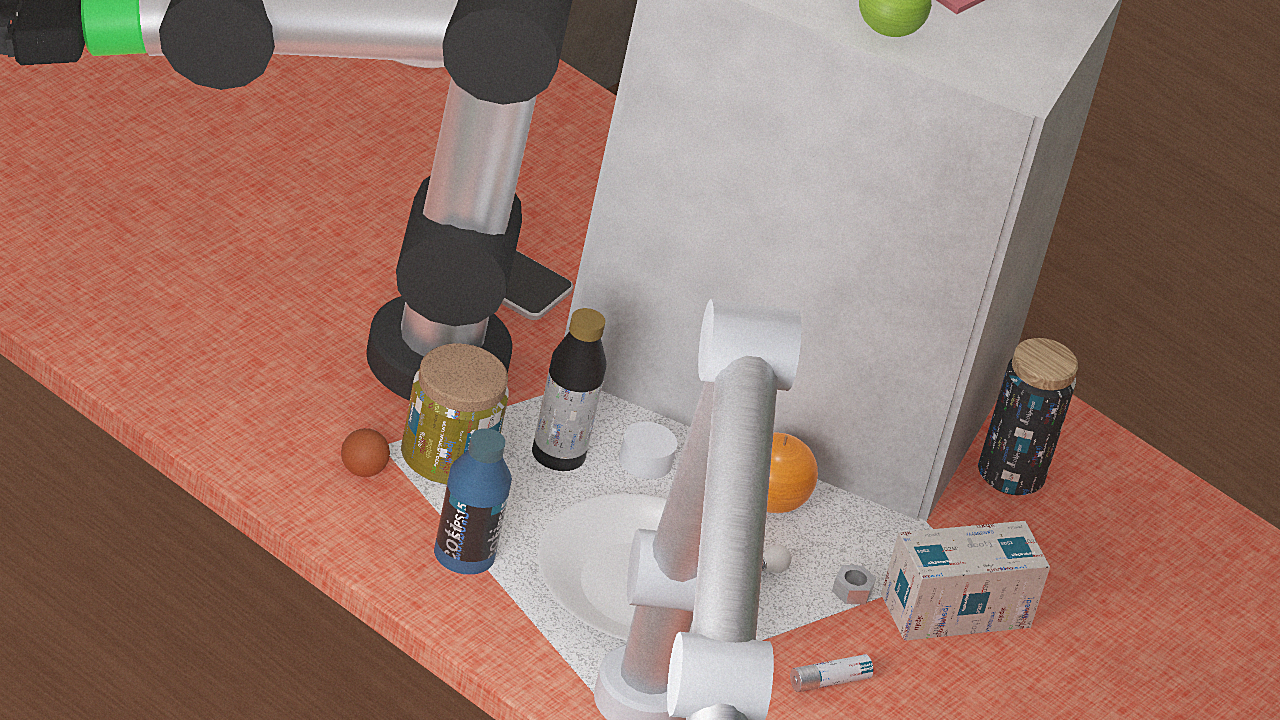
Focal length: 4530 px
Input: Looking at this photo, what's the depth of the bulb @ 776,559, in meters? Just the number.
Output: 3.95
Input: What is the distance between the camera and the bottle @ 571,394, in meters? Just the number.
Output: 3.96
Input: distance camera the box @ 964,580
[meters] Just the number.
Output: 3.90
